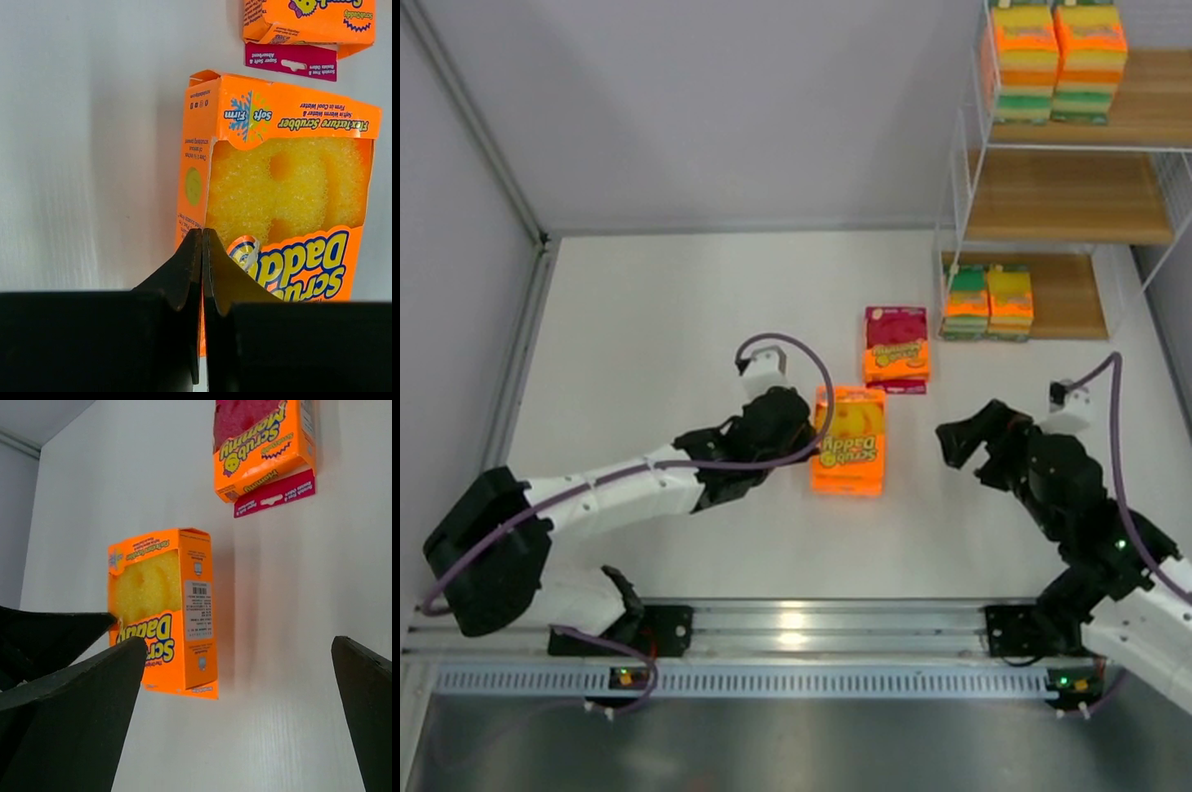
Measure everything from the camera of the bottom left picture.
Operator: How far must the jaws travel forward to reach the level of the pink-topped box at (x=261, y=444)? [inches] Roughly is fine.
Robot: 9
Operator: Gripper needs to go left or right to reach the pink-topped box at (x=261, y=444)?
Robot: right
